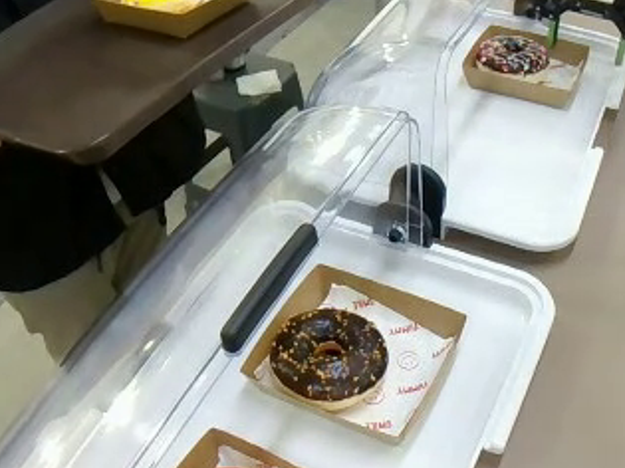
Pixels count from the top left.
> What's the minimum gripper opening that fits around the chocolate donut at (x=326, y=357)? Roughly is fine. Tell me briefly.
To grasp the chocolate donut at (x=326, y=357), the gripper must open about 9 centimetres.
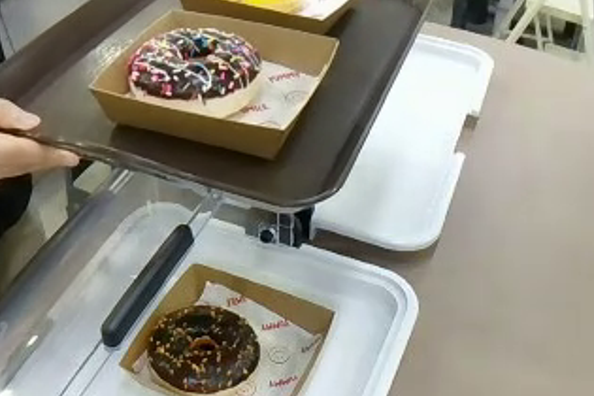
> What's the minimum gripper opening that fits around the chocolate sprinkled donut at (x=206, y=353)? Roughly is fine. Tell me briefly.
To grasp the chocolate sprinkled donut at (x=206, y=353), the gripper must open about 9 centimetres.
